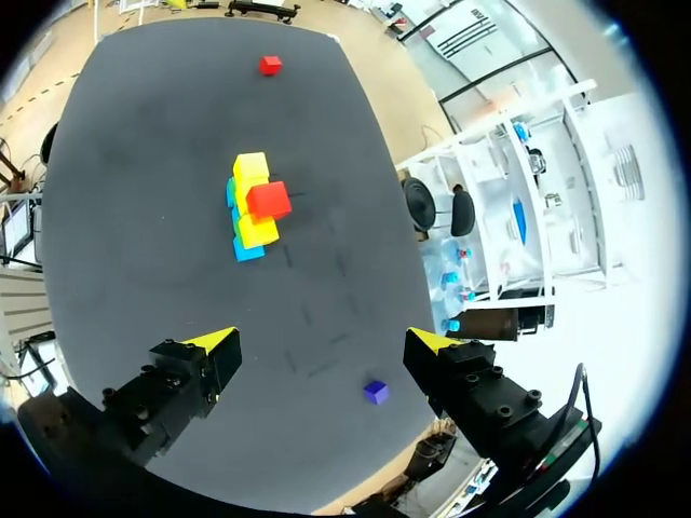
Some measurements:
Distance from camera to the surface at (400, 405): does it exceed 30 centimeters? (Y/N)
Y
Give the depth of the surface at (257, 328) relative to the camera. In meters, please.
0.278
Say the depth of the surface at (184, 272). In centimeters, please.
23.8
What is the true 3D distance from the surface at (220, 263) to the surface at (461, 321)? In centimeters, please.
177.3
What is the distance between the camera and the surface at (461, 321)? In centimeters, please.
150.7
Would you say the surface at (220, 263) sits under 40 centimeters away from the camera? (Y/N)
Y
